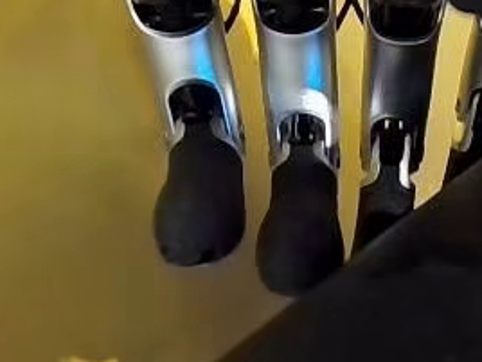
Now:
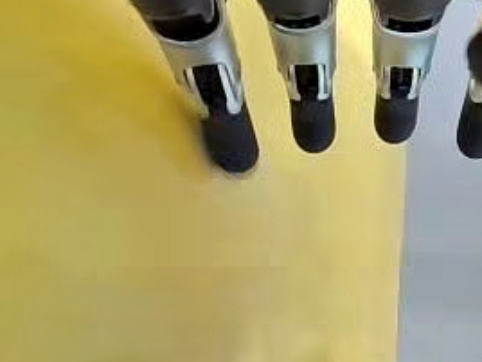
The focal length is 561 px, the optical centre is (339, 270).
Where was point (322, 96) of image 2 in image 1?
on the gripper
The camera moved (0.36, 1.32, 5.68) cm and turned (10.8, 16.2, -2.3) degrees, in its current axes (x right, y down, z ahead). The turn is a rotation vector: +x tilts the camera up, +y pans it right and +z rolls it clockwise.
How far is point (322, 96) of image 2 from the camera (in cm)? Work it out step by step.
Same point in image 1: it moves with the camera, so can't triangulate
Depth by eye: about 15.2 cm
